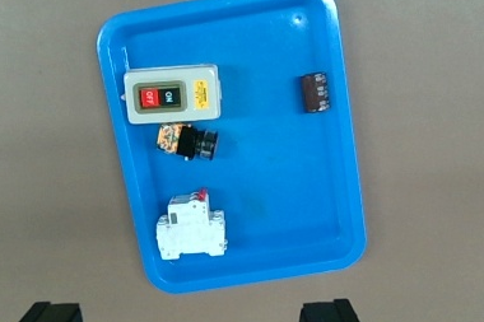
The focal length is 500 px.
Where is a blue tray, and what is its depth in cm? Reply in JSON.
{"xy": [283, 181], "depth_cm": 59.3}
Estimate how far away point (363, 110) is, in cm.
57.5
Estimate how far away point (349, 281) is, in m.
0.617
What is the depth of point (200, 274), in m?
0.592
